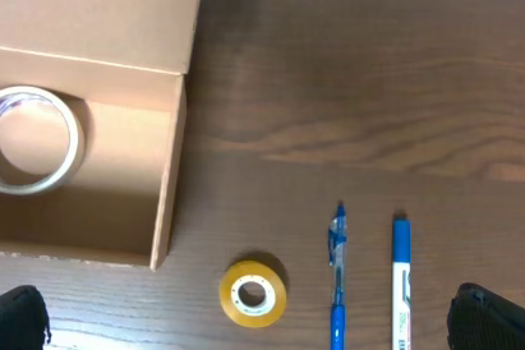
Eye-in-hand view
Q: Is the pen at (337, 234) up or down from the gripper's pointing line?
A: down
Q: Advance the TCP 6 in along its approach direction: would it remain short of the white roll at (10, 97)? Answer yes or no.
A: yes
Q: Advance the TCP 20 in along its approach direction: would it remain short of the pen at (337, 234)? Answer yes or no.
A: no
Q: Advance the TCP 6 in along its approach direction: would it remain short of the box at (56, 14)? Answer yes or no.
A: yes
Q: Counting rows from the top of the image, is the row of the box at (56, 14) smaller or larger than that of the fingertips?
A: smaller
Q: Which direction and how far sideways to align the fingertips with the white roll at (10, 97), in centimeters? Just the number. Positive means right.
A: -20.2
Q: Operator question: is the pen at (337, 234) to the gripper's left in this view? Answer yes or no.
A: no
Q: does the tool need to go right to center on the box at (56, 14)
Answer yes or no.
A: no
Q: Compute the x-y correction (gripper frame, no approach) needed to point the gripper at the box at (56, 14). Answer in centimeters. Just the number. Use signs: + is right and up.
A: -13.3, 4.8
